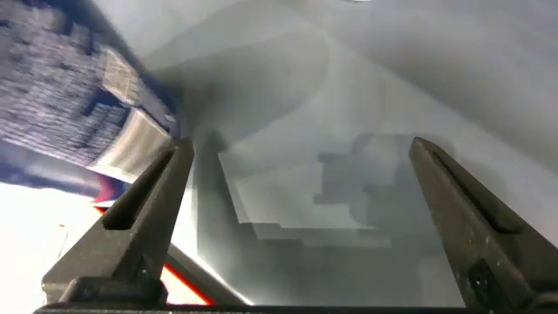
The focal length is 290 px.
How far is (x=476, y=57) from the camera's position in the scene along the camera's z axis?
160 mm

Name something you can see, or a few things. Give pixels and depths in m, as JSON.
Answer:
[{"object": "blue can", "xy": [78, 113], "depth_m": 0.082}]

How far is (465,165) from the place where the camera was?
14.3 cm

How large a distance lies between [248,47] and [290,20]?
0.030 m

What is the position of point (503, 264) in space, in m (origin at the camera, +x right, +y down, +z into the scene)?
(0.056, 0.026, 0.071)

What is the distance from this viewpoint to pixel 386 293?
4.91 inches

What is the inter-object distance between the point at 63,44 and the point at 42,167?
3.7 cm

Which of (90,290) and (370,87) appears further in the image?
(370,87)

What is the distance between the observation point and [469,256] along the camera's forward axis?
3.34 inches

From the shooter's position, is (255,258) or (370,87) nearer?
(255,258)

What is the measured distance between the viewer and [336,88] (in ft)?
0.502

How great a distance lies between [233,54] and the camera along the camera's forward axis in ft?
0.520

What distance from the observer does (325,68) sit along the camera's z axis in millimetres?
157

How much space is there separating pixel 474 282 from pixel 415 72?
0.369ft

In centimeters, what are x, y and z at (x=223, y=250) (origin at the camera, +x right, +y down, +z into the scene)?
(-2.5, 4.1, 12.9)

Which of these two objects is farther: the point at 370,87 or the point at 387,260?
the point at 370,87

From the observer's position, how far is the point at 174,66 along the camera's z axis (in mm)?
156

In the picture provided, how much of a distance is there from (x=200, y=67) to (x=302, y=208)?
0.304 ft
